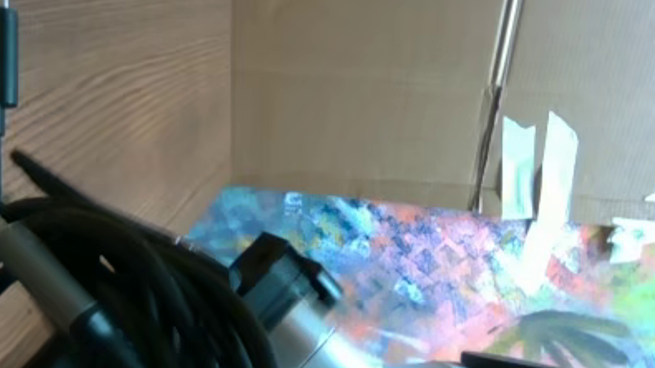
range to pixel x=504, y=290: 41.2 inches
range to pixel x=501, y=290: 41.2 inches
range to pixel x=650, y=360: 42.0 inches
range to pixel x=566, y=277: 40.4 inches
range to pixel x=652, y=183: 37.1 inches
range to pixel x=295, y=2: 34.9 inches
